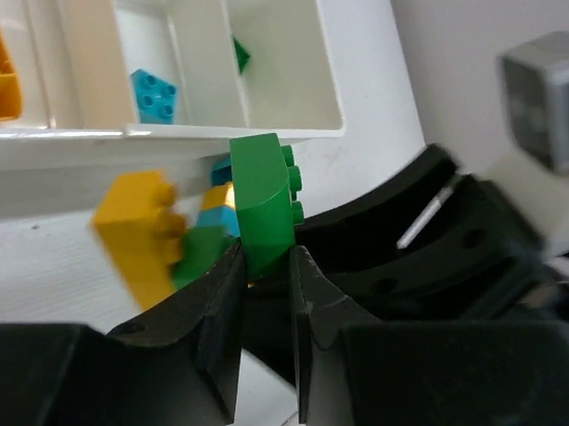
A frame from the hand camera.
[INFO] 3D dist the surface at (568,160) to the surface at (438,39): 65.4 cm.
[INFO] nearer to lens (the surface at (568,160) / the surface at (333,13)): The surface at (568,160).
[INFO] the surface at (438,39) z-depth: 69.5 cm.
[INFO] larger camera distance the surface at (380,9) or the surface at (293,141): The surface at (380,9).
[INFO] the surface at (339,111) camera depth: 33.5 cm.
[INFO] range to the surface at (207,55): 30.4 cm.
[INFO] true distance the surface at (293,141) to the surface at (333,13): 31.6 cm.
